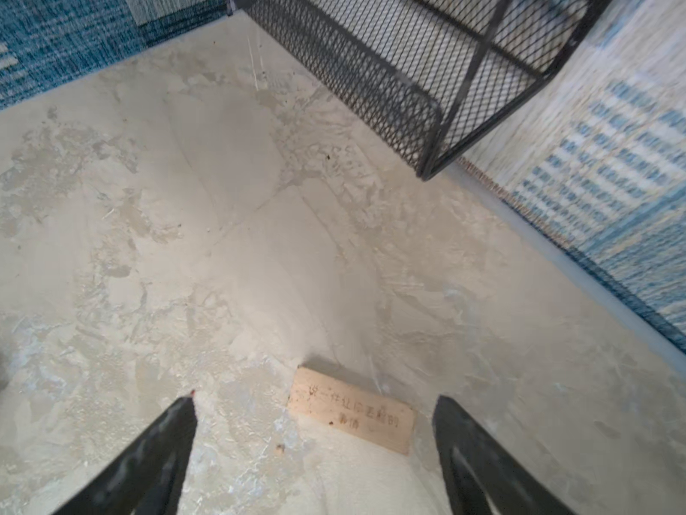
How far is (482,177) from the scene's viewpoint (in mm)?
290

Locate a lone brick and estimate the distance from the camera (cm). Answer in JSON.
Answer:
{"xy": [352, 408], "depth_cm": 17.7}

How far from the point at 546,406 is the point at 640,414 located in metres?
0.060

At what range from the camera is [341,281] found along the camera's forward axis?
0.224 meters

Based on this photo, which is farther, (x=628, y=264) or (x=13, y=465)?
(x=628, y=264)

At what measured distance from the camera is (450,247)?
0.246 metres

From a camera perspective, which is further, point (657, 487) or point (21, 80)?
point (21, 80)

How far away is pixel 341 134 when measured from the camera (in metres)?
0.287

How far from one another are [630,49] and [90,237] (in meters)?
0.389

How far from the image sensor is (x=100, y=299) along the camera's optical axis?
0.652 feet

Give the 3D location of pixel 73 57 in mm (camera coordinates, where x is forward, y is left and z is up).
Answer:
(332, 344, 238)

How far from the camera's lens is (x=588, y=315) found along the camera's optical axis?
0.768 feet

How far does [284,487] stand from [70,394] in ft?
0.488

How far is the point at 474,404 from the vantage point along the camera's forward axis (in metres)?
0.200

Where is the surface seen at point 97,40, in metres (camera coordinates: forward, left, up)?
(0.337, 0.316, 0.261)

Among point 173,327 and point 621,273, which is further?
point 621,273

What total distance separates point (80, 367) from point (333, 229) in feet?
0.660

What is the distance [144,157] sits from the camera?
0.255 meters
